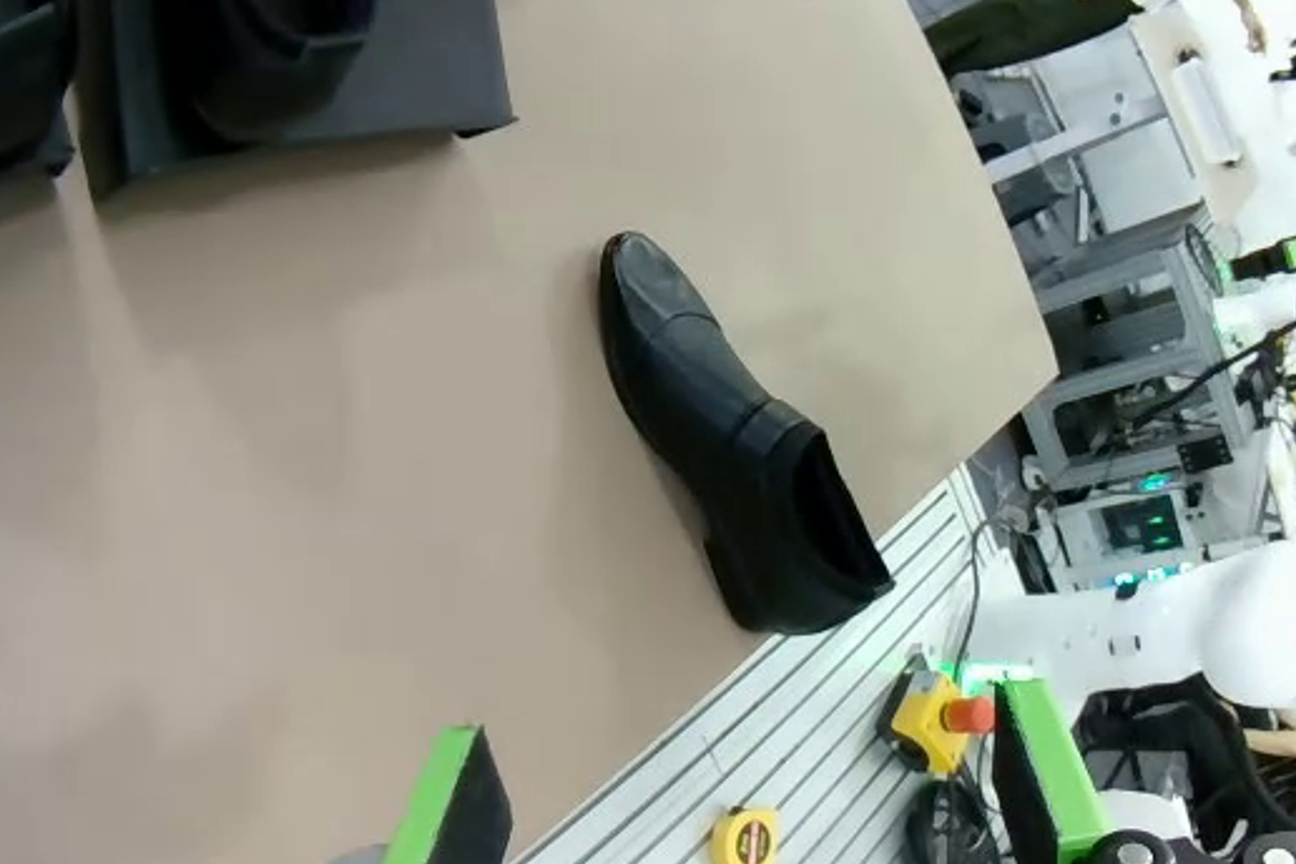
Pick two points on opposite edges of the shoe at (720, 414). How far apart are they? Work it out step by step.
Real span ≈ 26.9 cm
Endpoints: (626, 234), (831, 626)
Apparent span = sqrt((831 - 626)^2 + (626 - 234)^2) = 442 px
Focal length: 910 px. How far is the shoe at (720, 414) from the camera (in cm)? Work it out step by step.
Depth = focal length * real span / apparent span = 910 * 26.9 / 442 = 55.4 cm
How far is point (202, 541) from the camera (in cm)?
36.3
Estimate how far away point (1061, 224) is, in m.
3.299
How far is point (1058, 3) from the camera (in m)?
2.246
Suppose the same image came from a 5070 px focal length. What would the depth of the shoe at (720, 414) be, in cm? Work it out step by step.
Depth = focal length * real span / apparent span = 5070 * 26.9 / 442 = 308.6 cm
